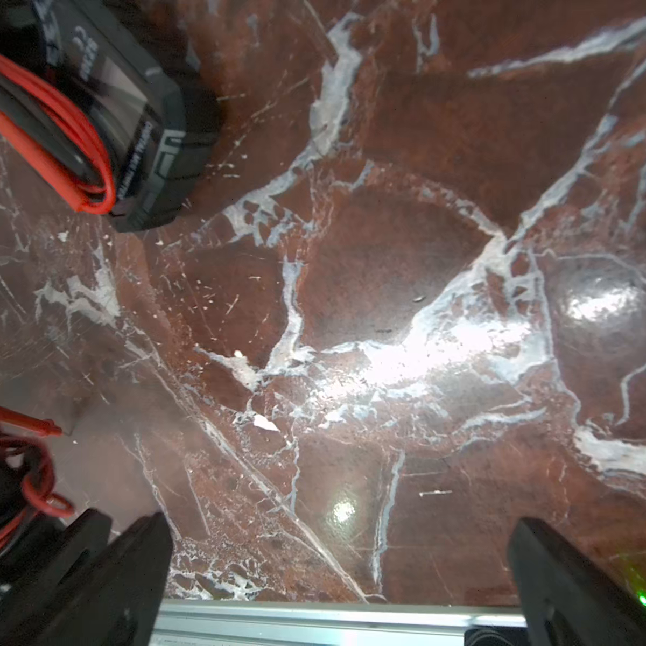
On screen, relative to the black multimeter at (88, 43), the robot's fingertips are lower.
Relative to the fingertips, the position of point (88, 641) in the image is lower.
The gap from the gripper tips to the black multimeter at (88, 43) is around 165 mm.
